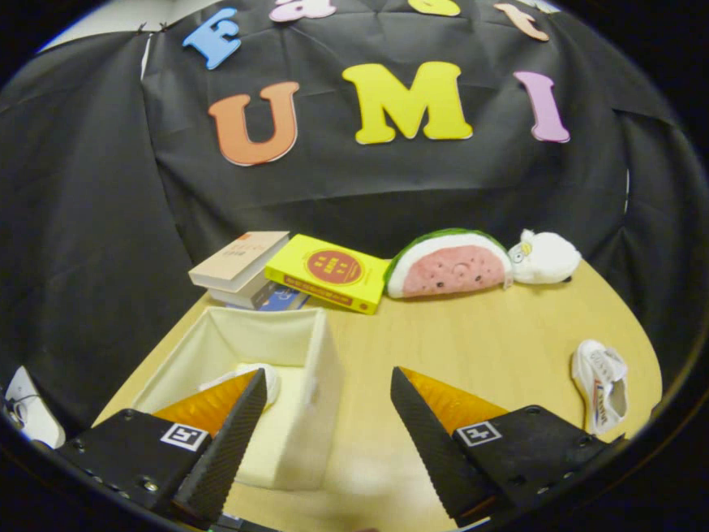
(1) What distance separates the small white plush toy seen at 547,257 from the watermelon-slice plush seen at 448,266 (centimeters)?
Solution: About 26.4 centimeters.
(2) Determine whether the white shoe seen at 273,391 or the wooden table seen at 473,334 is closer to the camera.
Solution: the white shoe
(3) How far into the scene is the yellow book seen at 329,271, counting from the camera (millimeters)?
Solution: It's roughly 574 millimeters from the lens.
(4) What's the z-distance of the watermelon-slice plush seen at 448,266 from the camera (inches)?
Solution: It's roughly 20.0 inches from the lens.
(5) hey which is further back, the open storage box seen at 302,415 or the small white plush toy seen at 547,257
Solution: I think the small white plush toy.
